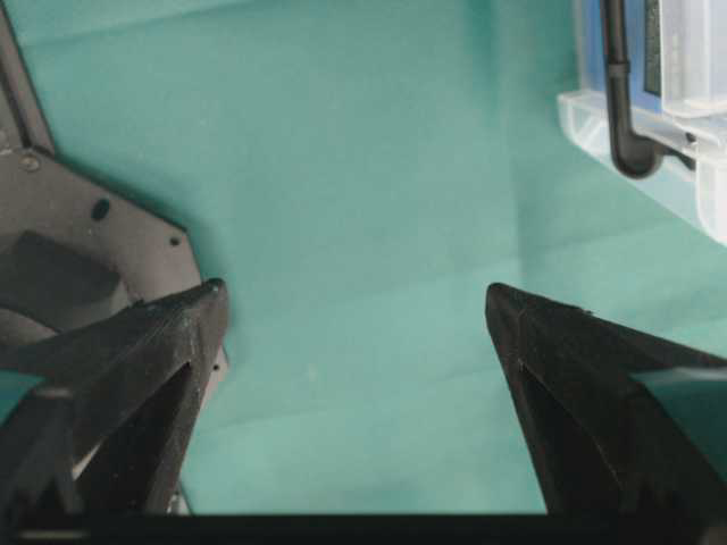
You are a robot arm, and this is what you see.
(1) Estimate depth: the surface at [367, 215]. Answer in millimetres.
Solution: 416mm
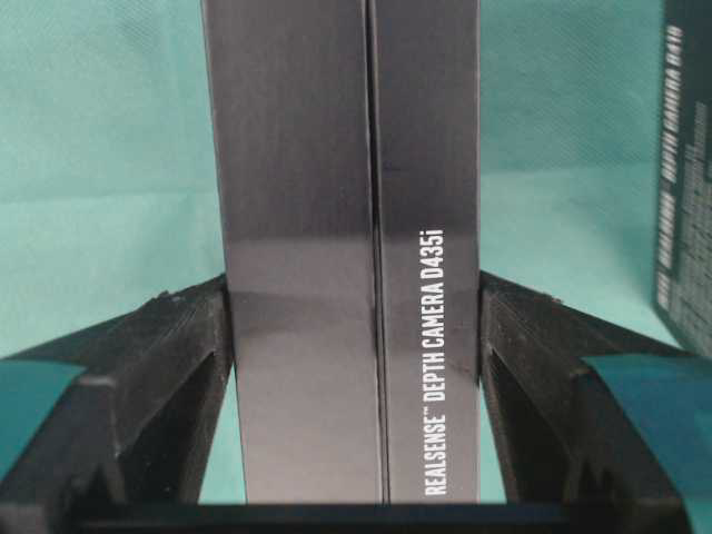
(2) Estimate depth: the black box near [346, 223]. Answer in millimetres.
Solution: 141mm
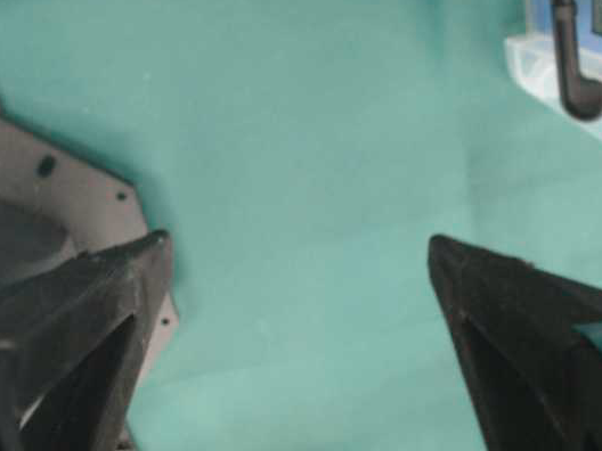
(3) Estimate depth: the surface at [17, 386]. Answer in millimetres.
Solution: 95mm
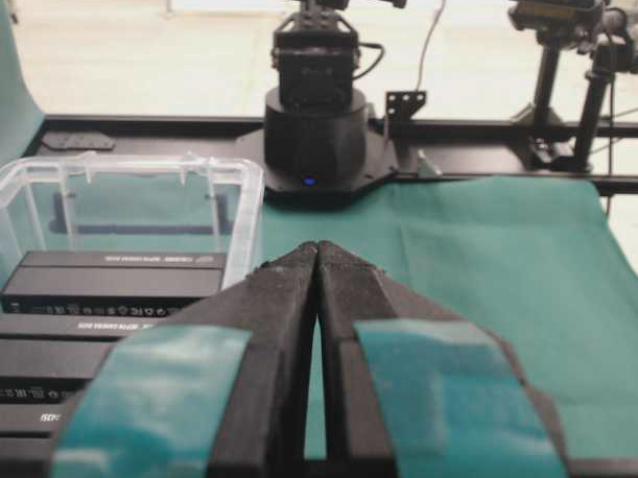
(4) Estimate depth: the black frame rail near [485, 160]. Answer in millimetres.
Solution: 859mm
